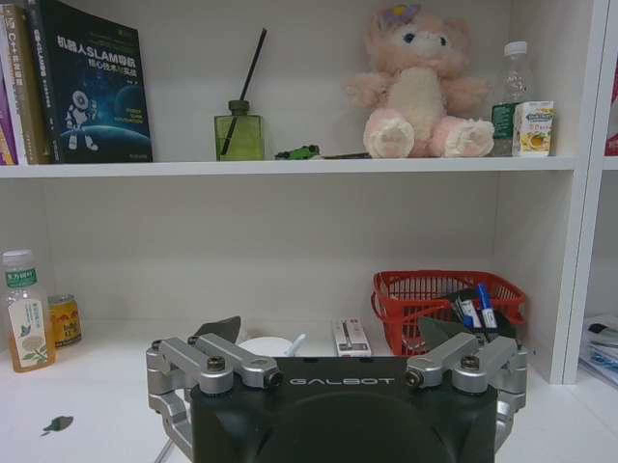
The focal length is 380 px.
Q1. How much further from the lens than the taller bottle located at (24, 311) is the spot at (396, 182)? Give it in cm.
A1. 14.8 cm.

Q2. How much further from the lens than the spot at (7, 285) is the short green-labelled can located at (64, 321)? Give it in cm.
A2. 11.1 cm.

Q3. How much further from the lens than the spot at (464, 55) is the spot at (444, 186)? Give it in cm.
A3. 10.1 cm.

